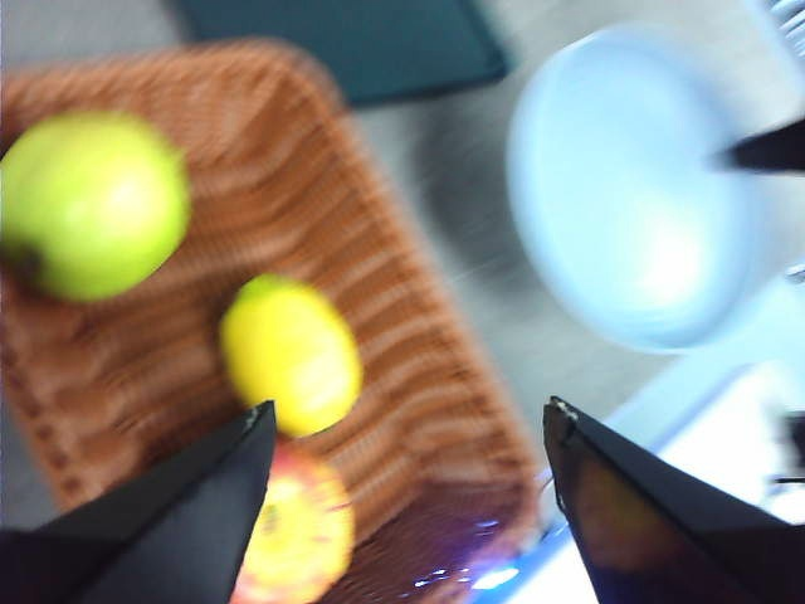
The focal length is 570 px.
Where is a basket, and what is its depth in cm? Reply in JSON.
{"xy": [116, 383], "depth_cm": 27.1}
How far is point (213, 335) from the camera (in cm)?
30.0
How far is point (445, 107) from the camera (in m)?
0.453
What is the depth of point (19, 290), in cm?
23.8
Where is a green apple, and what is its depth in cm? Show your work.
Pixel: (96, 189)
Edges: (94, 112), (94, 298)
Apparent span = 298 - 112 = 186 px
True span ≈ 8.0 cm
Distance from the camera = focal length × true span / apparent span = 570 × 8.0 / 186 = 24.5 cm
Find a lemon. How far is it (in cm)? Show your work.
Pixel: (289, 346)
Edges: (235, 299), (347, 412)
Apparent span = √((347 - 235)² + (412 - 299)²) = 159 px
True span ≈ 7.6 cm
Distance from the camera = focal length × true span / apparent span = 570 × 7.6 / 159 = 27.2 cm
